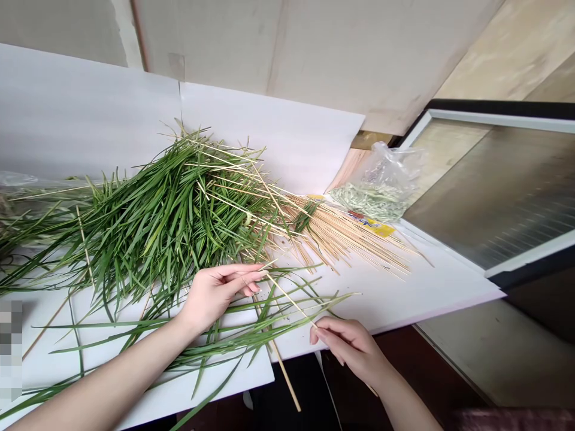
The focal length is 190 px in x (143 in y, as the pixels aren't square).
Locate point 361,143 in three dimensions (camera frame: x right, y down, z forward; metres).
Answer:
(0.251, -0.331, 0.707)

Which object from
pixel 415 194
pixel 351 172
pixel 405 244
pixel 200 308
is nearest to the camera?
pixel 200 308

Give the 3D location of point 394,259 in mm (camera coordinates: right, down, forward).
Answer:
(264, 148, 514)

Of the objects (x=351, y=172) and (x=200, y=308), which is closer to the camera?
(x=200, y=308)

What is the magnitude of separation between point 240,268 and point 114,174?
17.40 inches

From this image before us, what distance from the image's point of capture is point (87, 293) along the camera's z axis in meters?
0.254

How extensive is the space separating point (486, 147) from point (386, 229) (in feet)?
1.197

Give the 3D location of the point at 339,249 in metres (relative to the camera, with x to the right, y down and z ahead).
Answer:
(0.126, 0.115, 0.499)

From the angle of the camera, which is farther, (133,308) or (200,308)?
(133,308)

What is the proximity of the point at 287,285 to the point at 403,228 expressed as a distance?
515mm

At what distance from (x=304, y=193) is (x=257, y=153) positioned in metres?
0.353

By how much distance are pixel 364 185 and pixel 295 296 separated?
1.714 feet

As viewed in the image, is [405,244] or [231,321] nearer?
[231,321]

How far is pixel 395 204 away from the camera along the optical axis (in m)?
0.699

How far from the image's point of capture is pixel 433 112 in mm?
614

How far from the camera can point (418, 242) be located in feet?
2.023

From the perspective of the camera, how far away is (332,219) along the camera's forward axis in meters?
0.609

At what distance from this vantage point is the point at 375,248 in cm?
53.4

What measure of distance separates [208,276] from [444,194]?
0.802 m

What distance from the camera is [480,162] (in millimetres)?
611

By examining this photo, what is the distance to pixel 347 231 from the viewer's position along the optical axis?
567mm

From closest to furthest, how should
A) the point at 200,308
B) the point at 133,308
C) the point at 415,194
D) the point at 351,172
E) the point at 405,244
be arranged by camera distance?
the point at 200,308
the point at 133,308
the point at 405,244
the point at 415,194
the point at 351,172

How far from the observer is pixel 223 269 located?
250 millimetres
